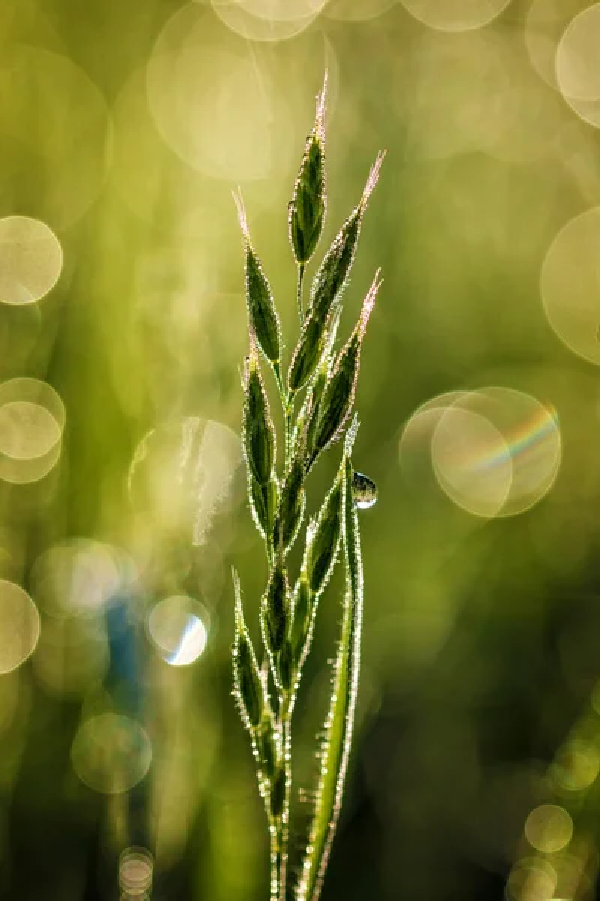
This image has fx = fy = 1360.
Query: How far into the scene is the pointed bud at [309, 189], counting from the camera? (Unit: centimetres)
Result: 10.0 centimetres
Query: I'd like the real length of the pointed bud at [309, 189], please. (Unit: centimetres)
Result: 1.4 centimetres
